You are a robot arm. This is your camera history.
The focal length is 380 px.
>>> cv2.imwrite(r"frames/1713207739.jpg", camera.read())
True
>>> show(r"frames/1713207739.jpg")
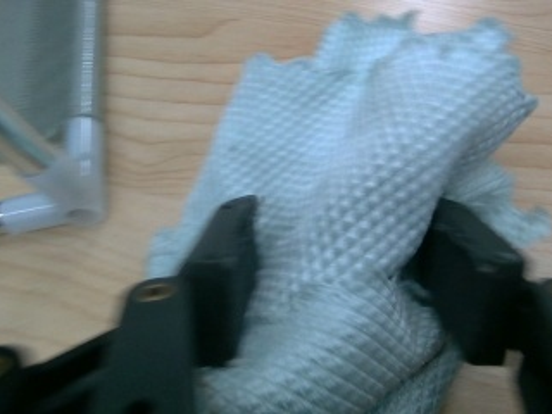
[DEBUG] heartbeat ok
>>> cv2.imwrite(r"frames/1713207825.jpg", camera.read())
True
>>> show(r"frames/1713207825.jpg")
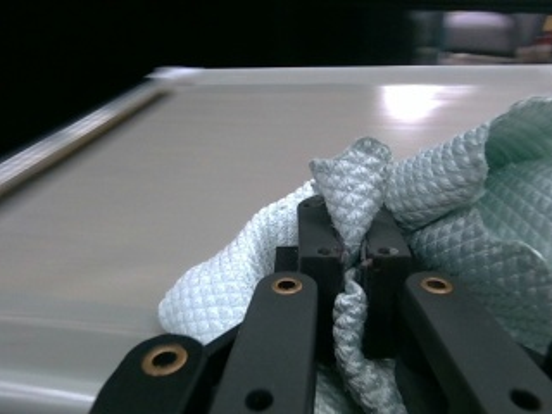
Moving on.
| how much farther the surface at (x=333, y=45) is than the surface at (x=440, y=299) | 132.2 centimetres |
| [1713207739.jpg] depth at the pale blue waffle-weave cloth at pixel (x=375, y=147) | 8.4 centimetres |
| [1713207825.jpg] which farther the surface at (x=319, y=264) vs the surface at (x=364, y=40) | The surface at (x=364, y=40) |
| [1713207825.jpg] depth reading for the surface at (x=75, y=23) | 79.0 centimetres |
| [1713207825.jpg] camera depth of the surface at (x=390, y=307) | 7.5 centimetres |
